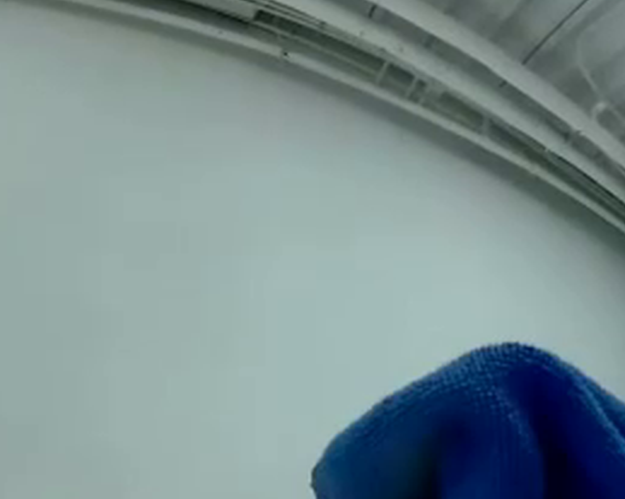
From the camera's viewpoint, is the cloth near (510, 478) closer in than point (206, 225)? Yes.
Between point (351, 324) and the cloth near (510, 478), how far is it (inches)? 48.0 in
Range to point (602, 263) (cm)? Depth: 161.9 cm.
